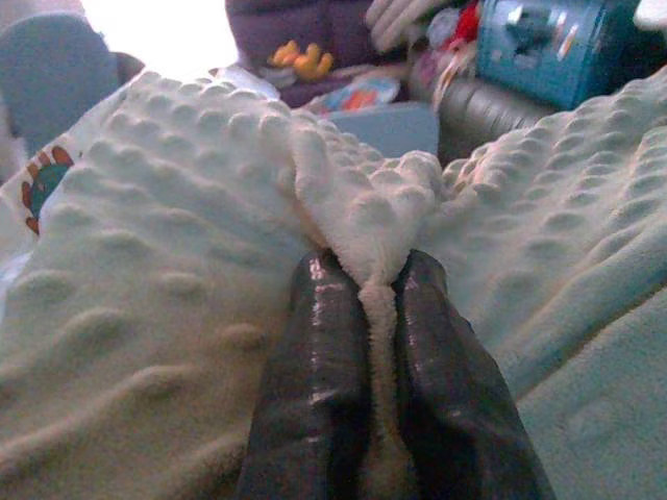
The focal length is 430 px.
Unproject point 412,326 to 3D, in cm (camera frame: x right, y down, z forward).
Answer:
(1.1, 1.2, 6.6)

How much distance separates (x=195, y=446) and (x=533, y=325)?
0.069 metres

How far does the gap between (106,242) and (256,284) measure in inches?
1.31

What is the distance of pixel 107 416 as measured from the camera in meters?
0.066

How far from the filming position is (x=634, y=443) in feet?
0.246

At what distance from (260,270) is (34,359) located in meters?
0.047

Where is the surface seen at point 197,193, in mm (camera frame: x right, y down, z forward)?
(-39, -15, 115)

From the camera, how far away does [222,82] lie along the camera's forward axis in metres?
0.164

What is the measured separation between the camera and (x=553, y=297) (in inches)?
3.72

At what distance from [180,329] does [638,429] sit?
0.086 m

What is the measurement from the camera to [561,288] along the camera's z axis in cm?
9.7

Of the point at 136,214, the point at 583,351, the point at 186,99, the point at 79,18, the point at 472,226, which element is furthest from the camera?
the point at 79,18

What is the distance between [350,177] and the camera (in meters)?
0.112

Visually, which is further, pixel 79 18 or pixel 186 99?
pixel 79 18

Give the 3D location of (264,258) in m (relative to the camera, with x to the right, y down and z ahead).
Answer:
(-0.018, 0.003, 0.104)

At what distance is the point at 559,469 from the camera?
7.3cm

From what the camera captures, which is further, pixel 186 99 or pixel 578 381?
pixel 186 99

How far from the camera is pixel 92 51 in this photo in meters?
0.934

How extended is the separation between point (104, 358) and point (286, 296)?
38mm

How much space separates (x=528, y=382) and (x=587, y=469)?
16mm

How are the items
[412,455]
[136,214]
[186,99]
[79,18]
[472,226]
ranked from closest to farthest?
[412,455]
[136,214]
[472,226]
[186,99]
[79,18]

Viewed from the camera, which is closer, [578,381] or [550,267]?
[578,381]

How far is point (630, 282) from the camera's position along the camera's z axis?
0.088 m
